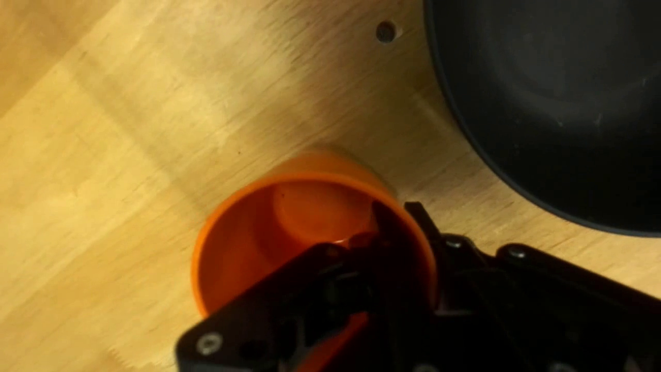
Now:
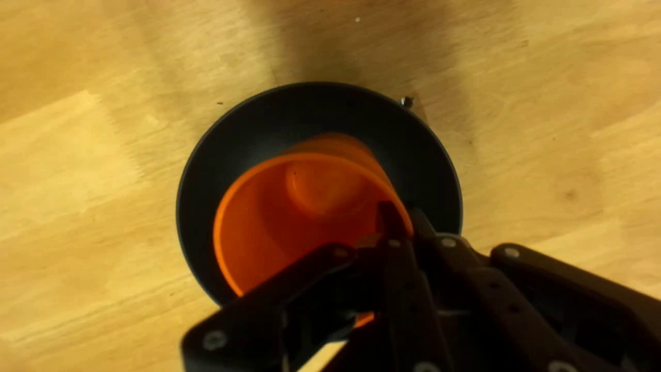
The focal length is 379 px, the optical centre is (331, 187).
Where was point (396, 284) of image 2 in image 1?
on the gripper
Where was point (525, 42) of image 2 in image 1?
out of view
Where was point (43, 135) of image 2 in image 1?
[144, 40]
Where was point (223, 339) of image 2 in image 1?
on the gripper
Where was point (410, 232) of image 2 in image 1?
on the gripper
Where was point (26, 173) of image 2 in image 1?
[135, 111]
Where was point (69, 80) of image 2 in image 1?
out of view
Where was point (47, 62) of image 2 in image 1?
out of view
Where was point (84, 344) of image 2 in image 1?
hidden
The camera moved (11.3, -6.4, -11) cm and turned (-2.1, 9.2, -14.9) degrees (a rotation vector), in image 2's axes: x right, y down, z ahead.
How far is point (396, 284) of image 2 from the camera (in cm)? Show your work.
Same point in image 1: it moves with the camera, so can't triangulate
Estimated depth ~ 9.8 cm
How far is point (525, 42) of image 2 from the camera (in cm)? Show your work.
Same point in image 1: out of view, so can't triangulate
Estimated depth ~ 26.1 cm
